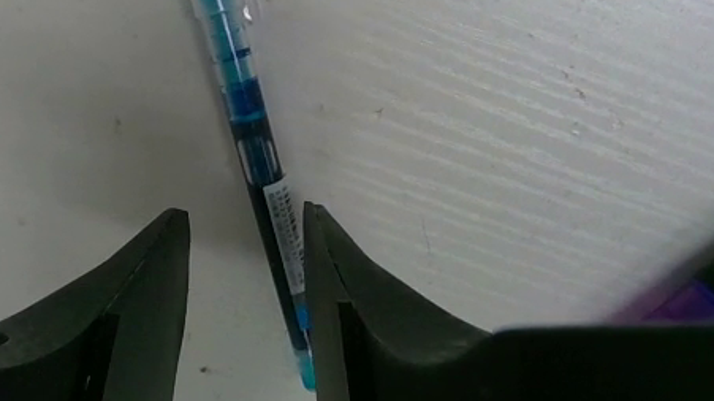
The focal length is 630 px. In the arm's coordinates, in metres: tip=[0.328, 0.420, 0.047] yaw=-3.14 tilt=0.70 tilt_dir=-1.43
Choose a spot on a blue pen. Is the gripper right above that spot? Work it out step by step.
Blue pen: at (241, 95)
Going straight down, the gripper lands at: (252, 207)
Error right in the image ≈ -0.002 m
Error up in the image ≈ 0.029 m
Image right, in the arm's axes = (cos(yaw), sin(yaw)) = (cos(-3.14), sin(-3.14)) = (-1.000, -0.002)
Image up, in the arm's axes = (-sin(yaw), cos(yaw)) = (0.002, -1.000)
Move = error right · image right + error up · image up = -0.002 · (-1.000, -0.002) + 0.029 · (0.002, -1.000) = (0.002, -0.029) m
Target = tip + move = (0.328, 0.420) + (0.002, -0.029) = (0.330, 0.391) m
Length of the move = √(0.002² + (-0.029)²) = 0.029 m
Lined up (within 0.02 m)? 0.029 ≥ 0.02, so no
